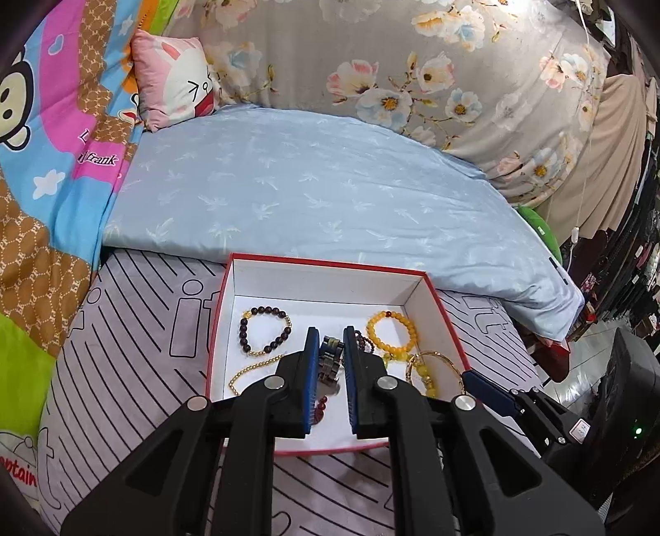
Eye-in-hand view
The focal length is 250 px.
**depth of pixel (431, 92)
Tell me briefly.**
Estimated at 781 millimetres.

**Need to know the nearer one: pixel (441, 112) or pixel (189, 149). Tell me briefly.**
Pretty sure it's pixel (189, 149).

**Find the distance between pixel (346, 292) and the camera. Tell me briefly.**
It's roughly 302 millimetres from the lens.

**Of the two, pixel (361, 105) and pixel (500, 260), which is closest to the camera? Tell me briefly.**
It looks like pixel (500, 260) is nearer.

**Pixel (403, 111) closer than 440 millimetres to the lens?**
No.

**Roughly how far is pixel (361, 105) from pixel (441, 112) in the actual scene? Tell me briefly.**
It's about 338 millimetres.

